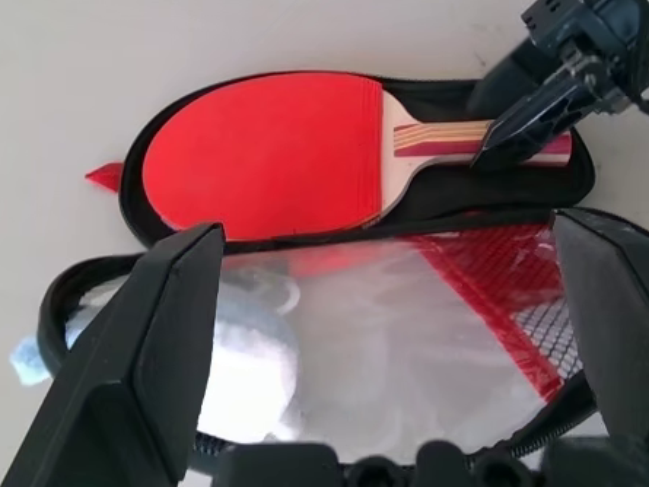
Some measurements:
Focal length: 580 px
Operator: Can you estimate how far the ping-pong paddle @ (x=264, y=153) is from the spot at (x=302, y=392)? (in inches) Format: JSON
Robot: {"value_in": 6.2}
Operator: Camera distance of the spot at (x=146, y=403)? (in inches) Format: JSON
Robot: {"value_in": 3.2}
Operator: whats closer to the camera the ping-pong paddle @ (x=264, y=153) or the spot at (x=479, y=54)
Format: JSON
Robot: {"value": "ping-pong paddle @ (x=264, y=153)"}
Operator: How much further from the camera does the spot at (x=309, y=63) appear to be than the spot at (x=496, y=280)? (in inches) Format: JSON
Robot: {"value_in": 6.1}
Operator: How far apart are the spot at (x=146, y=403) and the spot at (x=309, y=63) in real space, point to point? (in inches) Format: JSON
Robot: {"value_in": 15.6}
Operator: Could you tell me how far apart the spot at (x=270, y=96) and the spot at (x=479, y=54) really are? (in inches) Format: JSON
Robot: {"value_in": 6.8}
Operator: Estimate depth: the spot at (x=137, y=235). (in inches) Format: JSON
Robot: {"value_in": 13.2}
